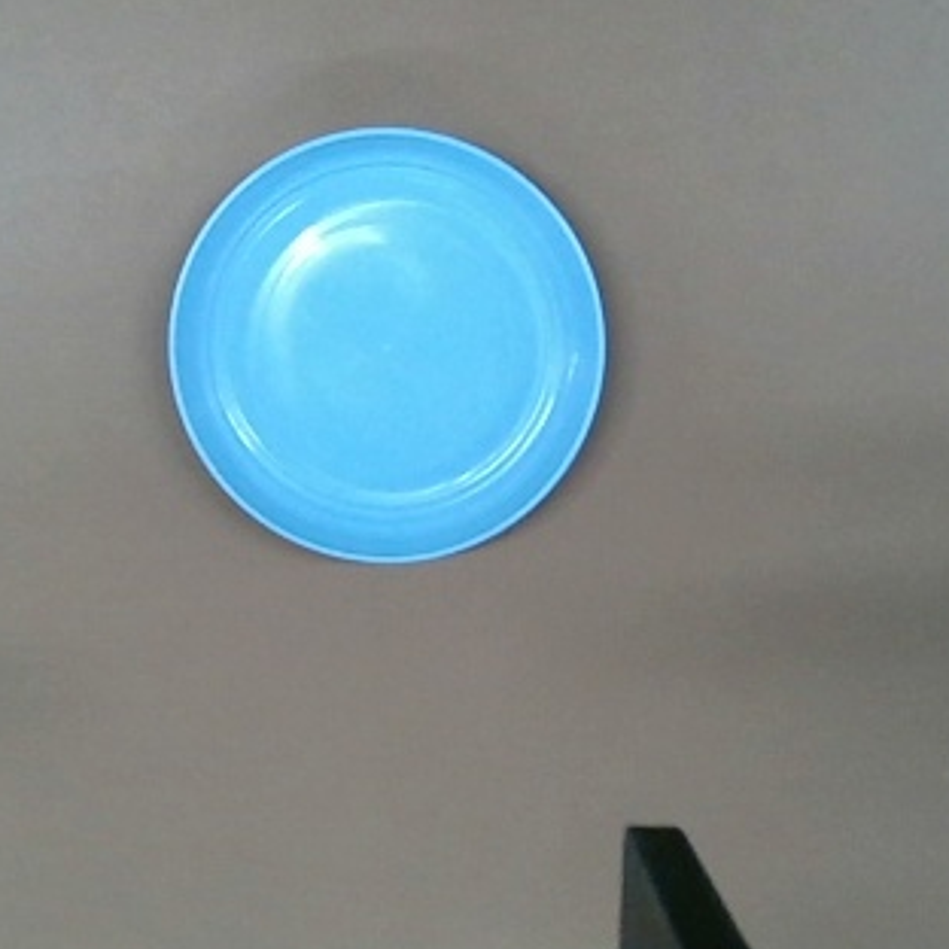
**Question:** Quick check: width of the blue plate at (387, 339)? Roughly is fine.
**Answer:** Roughly 8 inches.

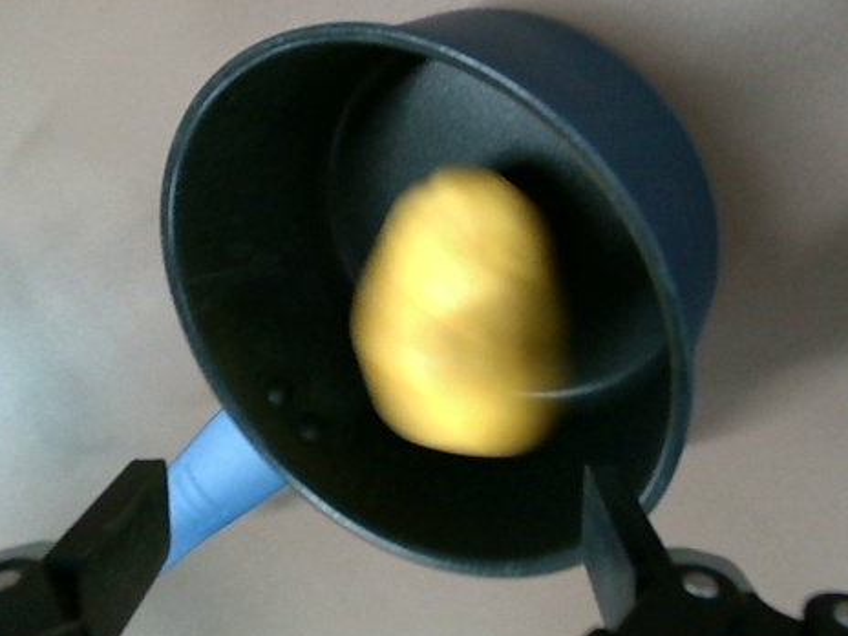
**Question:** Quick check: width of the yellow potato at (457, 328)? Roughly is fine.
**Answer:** Roughly 3 inches.

